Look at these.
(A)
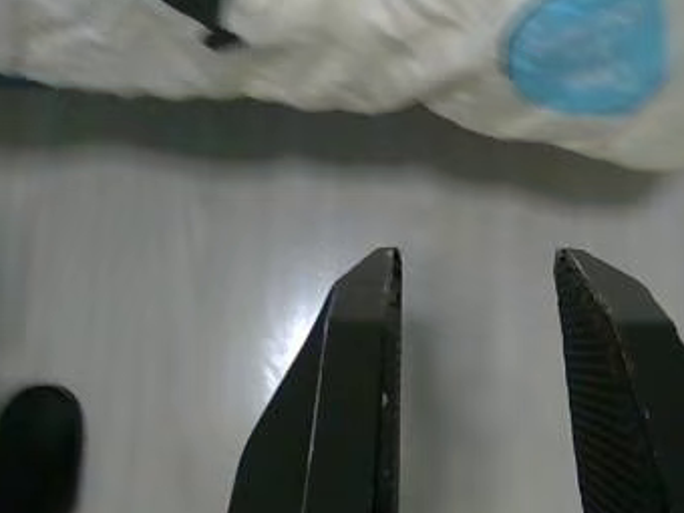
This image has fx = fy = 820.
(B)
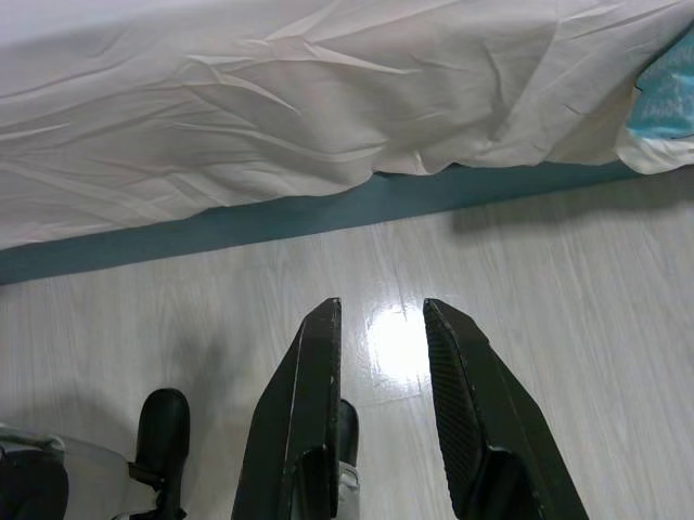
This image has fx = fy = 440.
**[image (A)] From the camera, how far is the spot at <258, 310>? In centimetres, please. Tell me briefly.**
It's about 68.6 cm away.

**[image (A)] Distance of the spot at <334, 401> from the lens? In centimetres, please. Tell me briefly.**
The camera is 7.9 cm from the spot at <334, 401>.

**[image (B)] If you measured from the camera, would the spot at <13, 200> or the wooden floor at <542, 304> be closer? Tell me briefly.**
Should be the spot at <13, 200>.

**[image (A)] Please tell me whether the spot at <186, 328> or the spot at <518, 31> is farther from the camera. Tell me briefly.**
I think the spot at <186, 328>.

